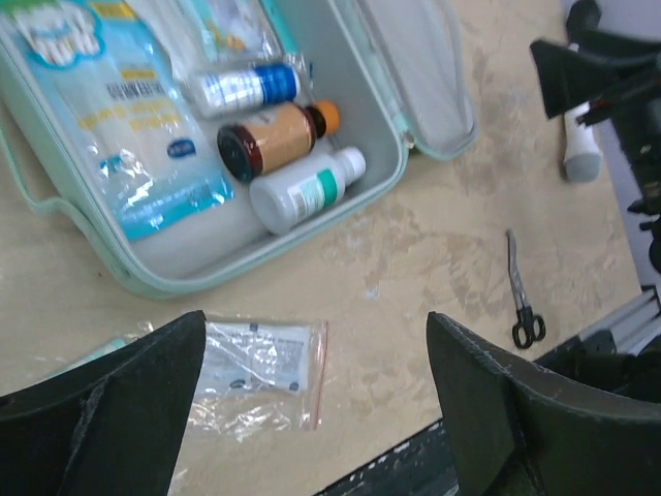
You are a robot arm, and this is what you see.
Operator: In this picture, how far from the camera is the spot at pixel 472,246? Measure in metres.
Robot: 0.469 metres
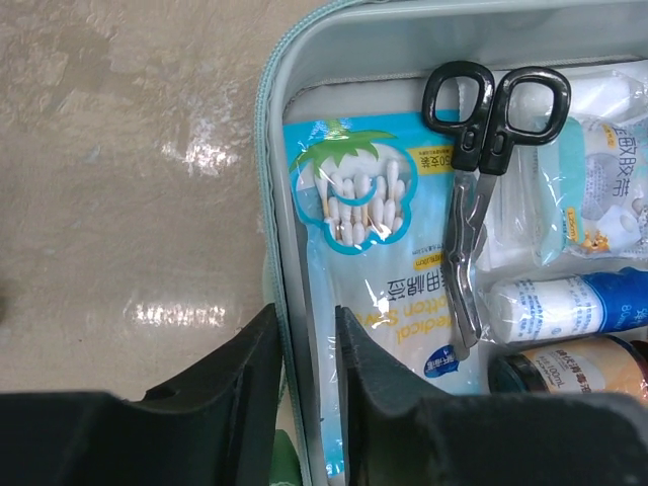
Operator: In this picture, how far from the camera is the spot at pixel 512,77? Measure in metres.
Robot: 0.166 metres
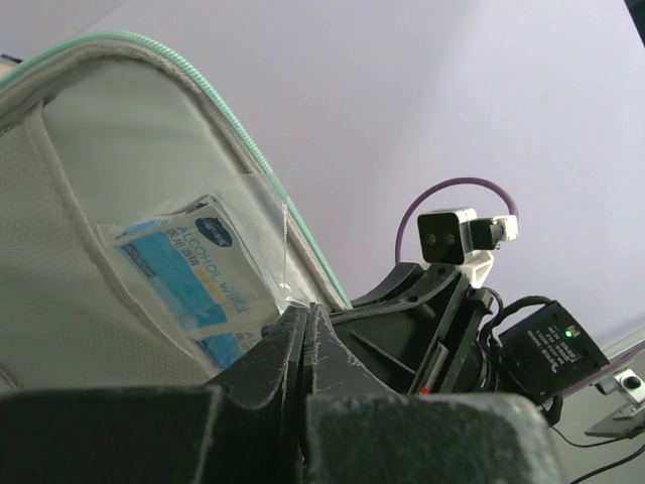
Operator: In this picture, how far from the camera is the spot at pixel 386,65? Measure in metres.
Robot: 0.688 metres
